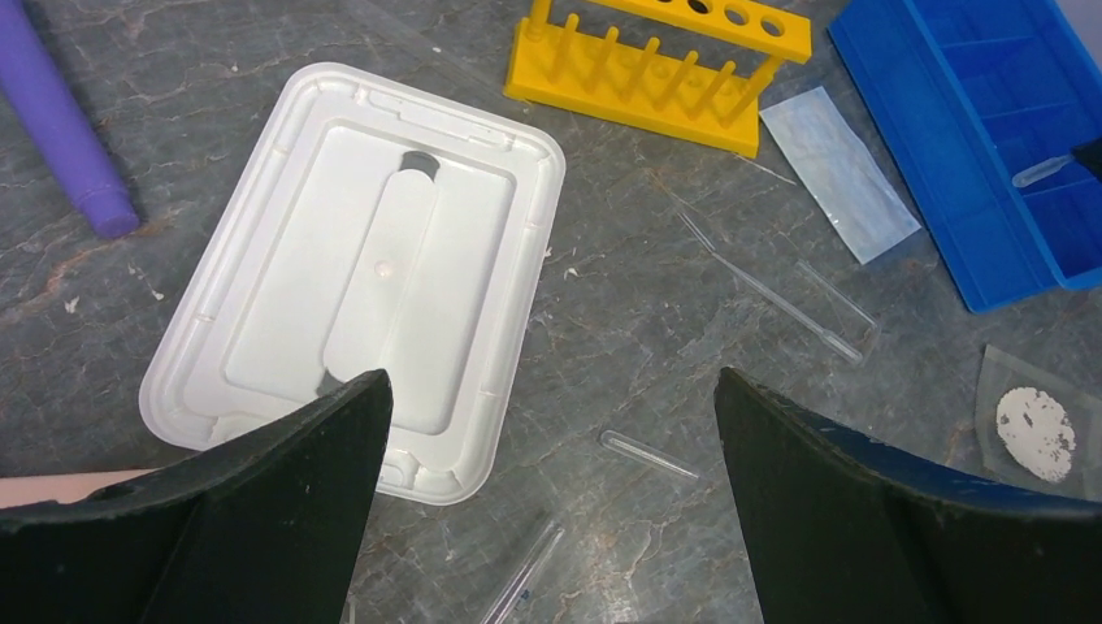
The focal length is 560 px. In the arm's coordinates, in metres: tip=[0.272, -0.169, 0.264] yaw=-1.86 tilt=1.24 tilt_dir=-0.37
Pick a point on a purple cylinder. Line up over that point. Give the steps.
Purple cylinder: pixel (35, 90)
Where the gripper would land: (473, 463)
Error right in the picture ≈ -0.292 m
Error up in the picture ≈ 0.227 m
Picture right, in the arm's axes = (cos(yaw), sin(yaw)) = (cos(-1.86), sin(-1.86)) = (-0.285, -0.958)
Picture up, in the arm's axes = (-sin(yaw), cos(yaw)) = (0.958, -0.285)
Move = error right × picture right + error up × picture up = -0.292 × (-0.285, -0.958) + 0.227 × (0.958, -0.285) = (0.301, 0.215) m
Goal = tip + move = (0.272, -0.169) + (0.301, 0.215) = (0.573, 0.046) m
Distance to move = √(0.301² + 0.215²) = 0.370 m
Lined up already (within 0.02 m)? 0.370 ≥ 0.02, so no
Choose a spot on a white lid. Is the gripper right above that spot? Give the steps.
White lid: pixel (373, 260)
Where the gripper would land: (473, 463)
Error right in the picture ≈ -0.077 m
Error up in the picture ≈ 0.141 m
Picture right, in the arm's axes = (cos(yaw), sin(yaw)) = (cos(-1.86), sin(-1.86)) = (-0.285, -0.958)
Picture up, in the arm's axes = (-sin(yaw), cos(yaw)) = (0.958, -0.285)
Move = error right × picture right + error up × picture up = -0.077 × (-0.285, -0.958) + 0.141 × (0.958, -0.285) = (0.157, 0.034) m
Goal = tip + move = (0.272, -0.169) + (0.157, 0.034) = (0.429, -0.135) m
Distance to move = √(0.157² + 0.034²) = 0.161 m
Lined up (within 0.02 m)? 0.161 ≥ 0.02, so no
